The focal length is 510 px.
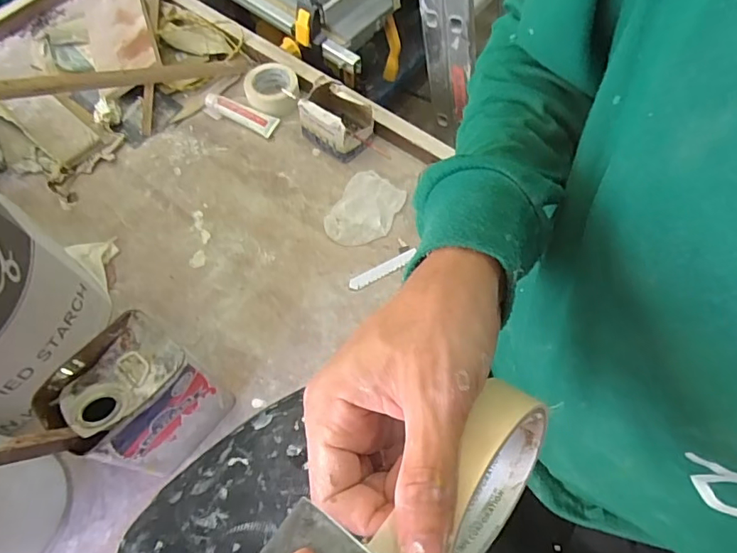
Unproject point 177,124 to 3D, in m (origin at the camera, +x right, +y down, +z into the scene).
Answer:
(-0.386, -0.307, 1.021)

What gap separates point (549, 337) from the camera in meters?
0.348

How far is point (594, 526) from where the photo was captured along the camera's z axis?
1.393 feet

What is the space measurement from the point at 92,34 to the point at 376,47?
0.622 metres

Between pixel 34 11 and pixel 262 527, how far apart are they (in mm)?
1190

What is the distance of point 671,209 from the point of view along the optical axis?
0.220 metres

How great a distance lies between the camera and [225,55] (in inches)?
42.16

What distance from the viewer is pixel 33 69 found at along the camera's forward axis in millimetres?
1040

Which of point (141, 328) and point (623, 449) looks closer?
point (623, 449)

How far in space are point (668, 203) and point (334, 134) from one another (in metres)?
0.785

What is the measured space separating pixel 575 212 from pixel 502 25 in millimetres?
148

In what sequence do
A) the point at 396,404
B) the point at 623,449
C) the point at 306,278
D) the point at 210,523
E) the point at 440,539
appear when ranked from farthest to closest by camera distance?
1. the point at 306,278
2. the point at 210,523
3. the point at 623,449
4. the point at 396,404
5. the point at 440,539

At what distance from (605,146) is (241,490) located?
0.368 meters

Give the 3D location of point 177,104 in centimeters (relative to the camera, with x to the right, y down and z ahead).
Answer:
(-39.1, -35.1, 103.2)

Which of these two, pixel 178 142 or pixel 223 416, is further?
pixel 178 142

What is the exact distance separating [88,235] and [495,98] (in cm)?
82.8

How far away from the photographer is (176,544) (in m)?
0.401

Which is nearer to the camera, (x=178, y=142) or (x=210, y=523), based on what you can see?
(x=210, y=523)

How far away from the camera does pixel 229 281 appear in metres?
0.889

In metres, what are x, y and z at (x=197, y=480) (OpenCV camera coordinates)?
(-0.149, 0.177, 0.438)

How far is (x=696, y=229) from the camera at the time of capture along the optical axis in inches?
8.43

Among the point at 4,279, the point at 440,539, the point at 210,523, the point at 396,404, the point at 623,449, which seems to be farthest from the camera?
the point at 4,279

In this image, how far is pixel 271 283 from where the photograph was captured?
0.895 metres
